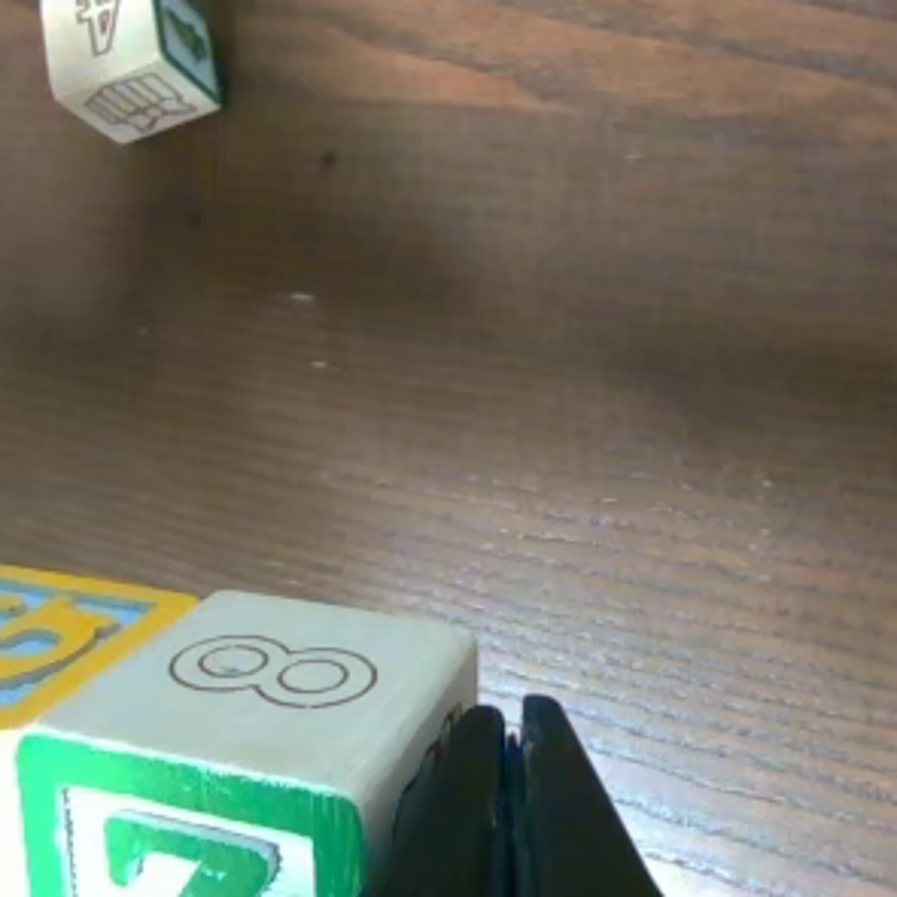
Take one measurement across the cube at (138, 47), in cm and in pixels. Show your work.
Real span ≈ 4.2 cm
Endpoints: (49, 84), (205, 21)
Span in pixels = √((205 − 49)² + (84 − 21)²) = 168 px
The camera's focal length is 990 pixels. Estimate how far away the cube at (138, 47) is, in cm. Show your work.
Distance from the camera = focal length × real span ÷ span in pixels = 990 × 4.2 ÷ 168 = 24.8 cm
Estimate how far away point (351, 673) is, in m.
0.09
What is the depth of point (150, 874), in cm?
8.0
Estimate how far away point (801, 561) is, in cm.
20.3
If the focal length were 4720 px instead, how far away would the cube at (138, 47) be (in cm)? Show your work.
Distance from the camera = focal length × real span ÷ span in pixels = 4720 × 4.2 ÷ 168 = 118.0 cm
